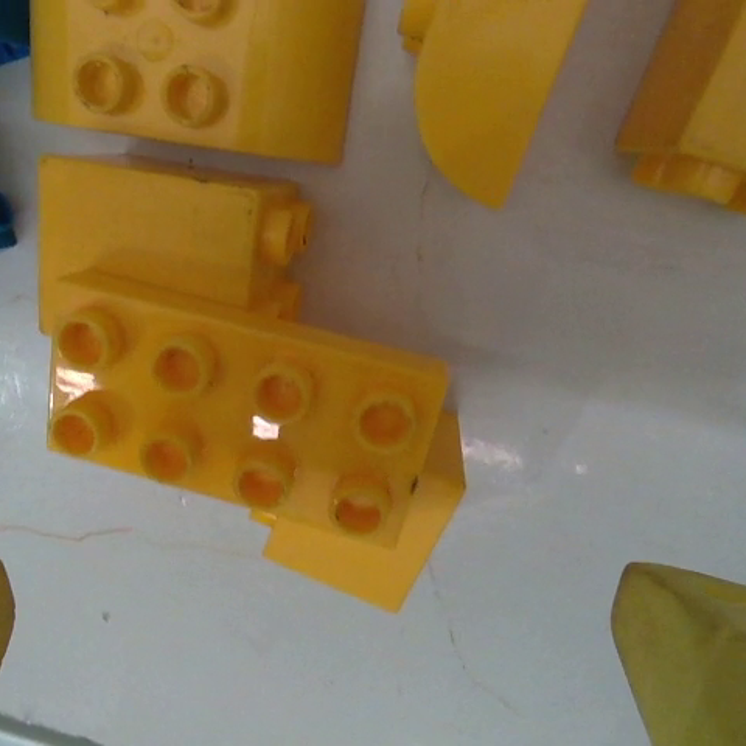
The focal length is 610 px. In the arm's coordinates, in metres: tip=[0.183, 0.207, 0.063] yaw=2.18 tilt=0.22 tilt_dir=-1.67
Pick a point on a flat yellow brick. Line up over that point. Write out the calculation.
Flat yellow brick: at (246, 428)
Where the gripper would land: (331, 521)
Error right in the image ≈ -0.013 m
Error up in the image ≈ 0.022 m
Image right, in the arm's axes = (cos(yaw), sin(yaw)) = (cos(2.18), sin(2.18)) = (-0.572, 0.820)
Image up, in the arm's axes = (-sin(yaw), cos(yaw)) = (-0.820, -0.572)
Move = error right * image right + error up * image up = -0.013 * (-0.572, 0.820) + 0.022 * (-0.820, -0.572) = (-0.011, -0.023) m
New position = tip + move = (0.183, 0.207) + (-0.011, -0.023) = (0.172, 0.184) m
Length of the move = sqrt((-0.011)^2 + (-0.023)^2) = 0.025 m
Lined up already (within 0.02 m)? 0.025 >= 0.02, so no
